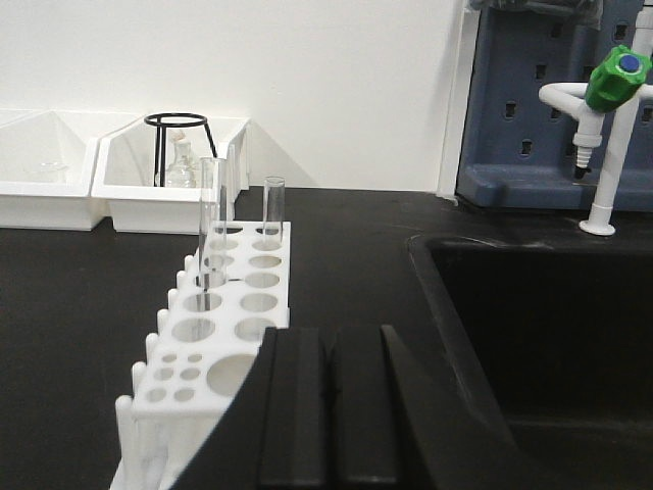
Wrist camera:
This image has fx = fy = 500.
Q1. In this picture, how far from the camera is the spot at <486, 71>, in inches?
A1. 29.6 in

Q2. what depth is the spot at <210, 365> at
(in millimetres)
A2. 259 mm

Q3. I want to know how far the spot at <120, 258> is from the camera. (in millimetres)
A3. 577 mm

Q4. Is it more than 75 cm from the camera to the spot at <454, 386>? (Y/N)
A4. N

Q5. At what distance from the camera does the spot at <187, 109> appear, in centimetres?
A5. 80.1 cm

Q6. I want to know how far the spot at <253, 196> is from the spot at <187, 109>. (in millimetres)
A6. 174 mm

